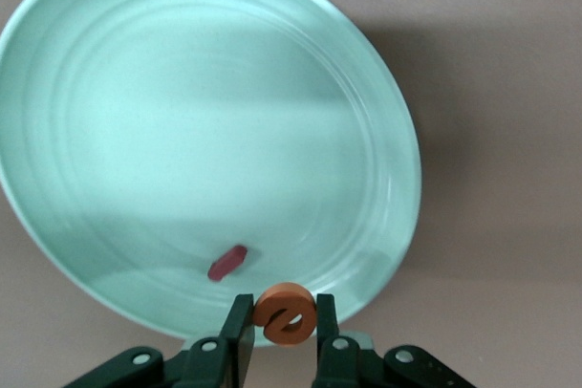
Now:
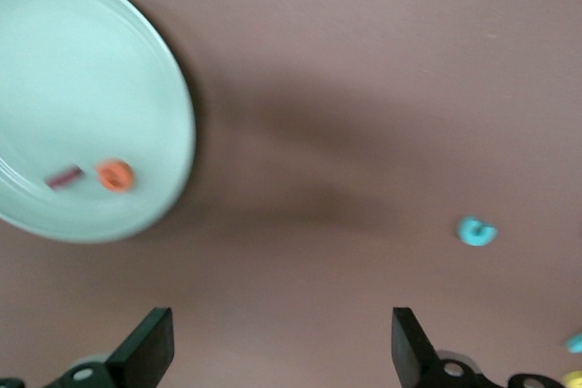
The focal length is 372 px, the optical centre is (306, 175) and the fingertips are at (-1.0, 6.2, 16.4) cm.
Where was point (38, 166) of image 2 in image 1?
[193, 256]
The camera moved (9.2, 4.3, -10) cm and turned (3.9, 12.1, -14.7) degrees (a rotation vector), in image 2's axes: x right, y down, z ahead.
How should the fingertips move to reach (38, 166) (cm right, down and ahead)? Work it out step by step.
Match in image 1: (193, 256)
Lens distortion: small
Corrected for the turn = (193, 256) rotated by (-3.9, -12.1, 14.7) degrees = (75, 246)
Shift in y = 246 - 166 = 80 px
Pixels from centre = 246 - 175 = 71 px
Depth = (focal length × move down - pixels from centre × move ahead) / shift = (372 × 4.3 - 71 × (-10)) / 80 = (1599.6 - (-710)) / 80 = 2309.6 / 80 = 28.9 cm
Right of the camera ≈ -21.1 cm
Down from the camera ≈ -0.7 cm
From the fingertips = (right, down, depth) - fingertips = (-21.1, -0.7, 28.9) - (-1.0, 6.2, 16.4) = (-20.1, -6.9, 12.5) cm
Between the fingers? no
